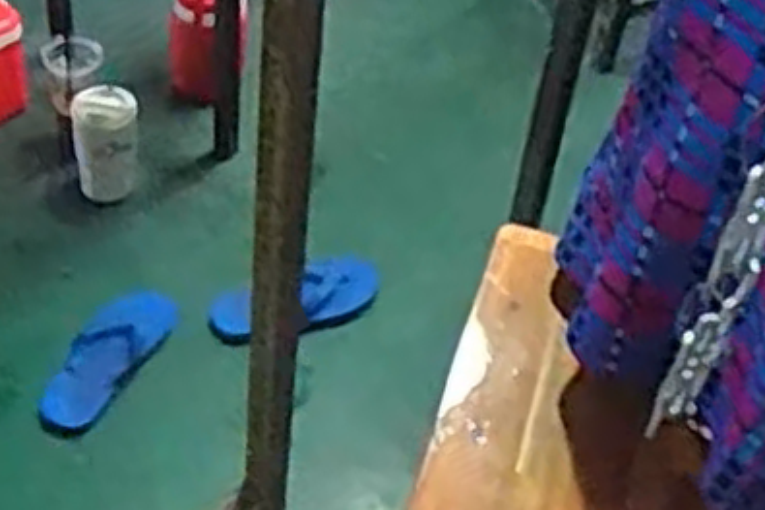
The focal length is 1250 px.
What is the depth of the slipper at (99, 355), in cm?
166.4
